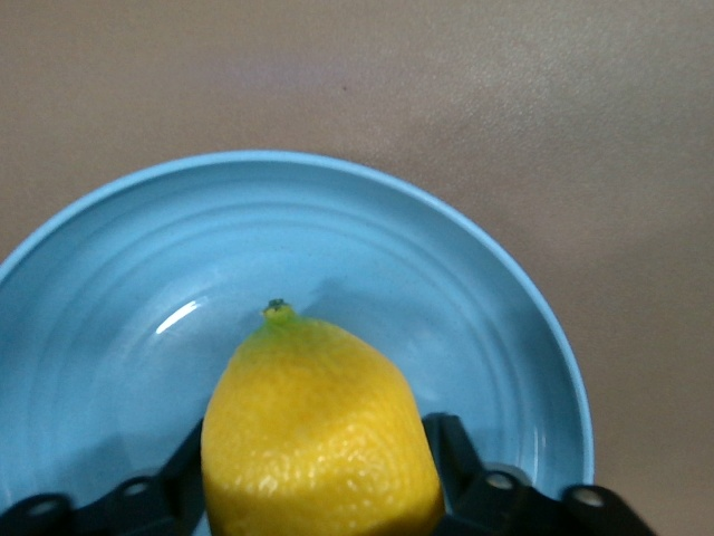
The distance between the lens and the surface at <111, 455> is 5.5 inches.
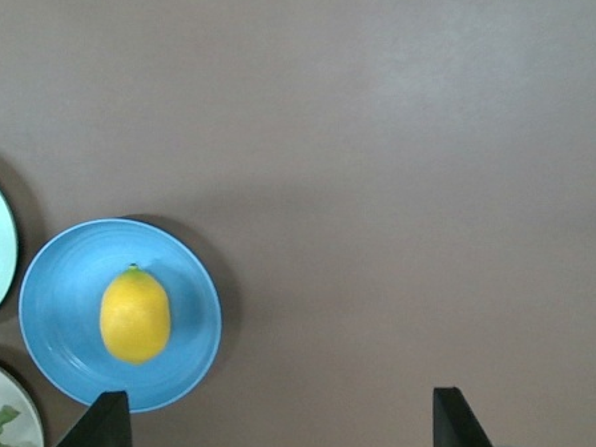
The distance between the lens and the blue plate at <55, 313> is 20.3 inches.
